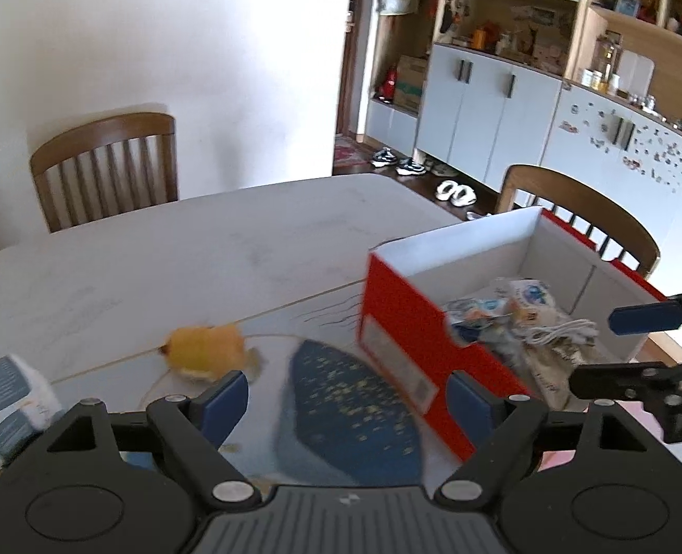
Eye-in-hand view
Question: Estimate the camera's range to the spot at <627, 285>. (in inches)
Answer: 14.3 inches

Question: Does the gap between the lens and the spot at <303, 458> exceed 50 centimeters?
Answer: nope

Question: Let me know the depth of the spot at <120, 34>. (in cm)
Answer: 80.8 centimeters

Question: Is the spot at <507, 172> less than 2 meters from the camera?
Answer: yep

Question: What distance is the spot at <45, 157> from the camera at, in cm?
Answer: 77.8 centimeters

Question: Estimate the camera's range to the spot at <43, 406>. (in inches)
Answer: 9.5 inches

